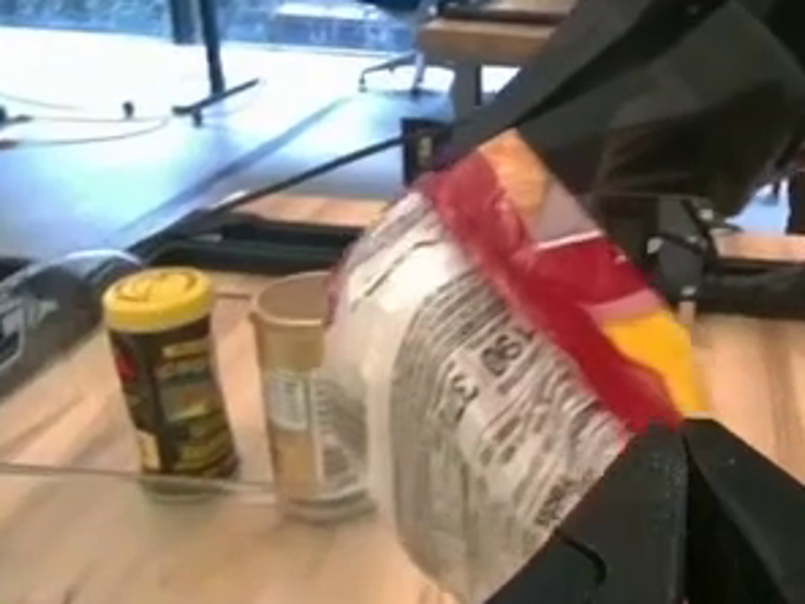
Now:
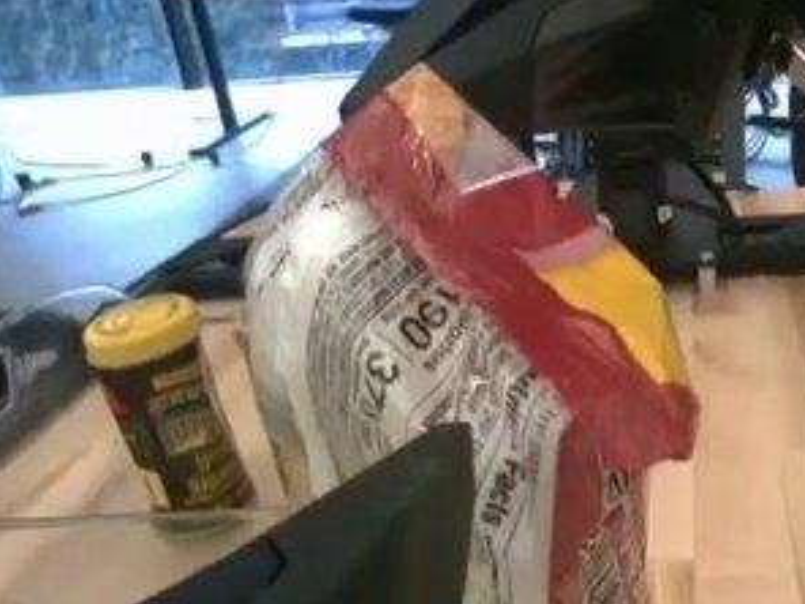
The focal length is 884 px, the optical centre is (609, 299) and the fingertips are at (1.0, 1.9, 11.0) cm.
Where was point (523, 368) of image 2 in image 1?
[586, 402]
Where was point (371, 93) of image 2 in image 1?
[465, 151]
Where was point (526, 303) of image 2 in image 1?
[590, 348]
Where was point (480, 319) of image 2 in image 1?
[551, 357]
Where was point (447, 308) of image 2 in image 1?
[521, 344]
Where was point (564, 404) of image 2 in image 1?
[619, 436]
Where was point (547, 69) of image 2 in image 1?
[614, 145]
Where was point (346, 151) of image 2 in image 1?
[442, 198]
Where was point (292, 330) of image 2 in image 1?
[384, 345]
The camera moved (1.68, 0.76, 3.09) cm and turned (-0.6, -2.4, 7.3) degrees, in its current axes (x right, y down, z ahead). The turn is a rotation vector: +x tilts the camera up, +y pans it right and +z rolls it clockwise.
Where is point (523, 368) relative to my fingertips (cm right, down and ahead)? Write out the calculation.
In image 1: (586, 402)
Lens distortion: small
With the camera's turn undone = (586, 402) rotated by (0.6, 2.4, -7.3) degrees = (636, 392)
Disparity in x = 636 - 523 = 113 px
Pixels from centre = 636 - 609 = 27 px
Depth = (focal length * move right - pixels from centre * move ahead) / disparity = (884 * 1.68 - 27 * 3.09) / 113 = (1485.12 - 83.43) / 113 = 1401.69 / 113 = 12.4 cm
Right of the camera = (x - centre x) * depth / focal length = (523 - 609) * 12.4 / 884 = -1.2 cm
Down from the camera = (y - centre y) * depth / focal length = (368 - 299) * 12.4 / 884 = 1.0 cm
Offset = (right, down, depth) - fingertips = (-1.2, 1.0, 12.4) - (1.0, 1.9, 11.0) = (-2.2, -0.9, 1.4) cm
Would closing now pinch that exact spot? no
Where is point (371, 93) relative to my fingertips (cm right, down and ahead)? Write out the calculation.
In image 1: (465, 151)
Lens distortion: small
With the camera's turn undone = (465, 151) rotated by (0.6, 2.4, -7.3) degrees = (484, 160)
Disparity in x = 484 - 371 = 113 px
Pixels from centre = 484 - 609 = -125 px
Depth = (focal length * move right - pixels from centre * move ahead) / disparity = (884 * 1.68 - (-125) * 3.09) / 113 = (1485.12 - (-386.25)) / 113 = 1871.37 / 113 = 16.6 cm
Right of the camera = (x - centre x) * depth / focal length = (371 - 609) * 16.6 / 884 = -4.5 cm
Down from the camera = (y - centre y) * depth / focal length = (93 - 299) * 16.6 / 884 = -3.9 cm
Offset = (right, down, depth) - fingertips = (-4.5, -3.9, 16.6) - (1.0, 1.9, 11.0) = (-5.5, -5.8, 5.6) cm
Would closing now pinch that exact spot? no
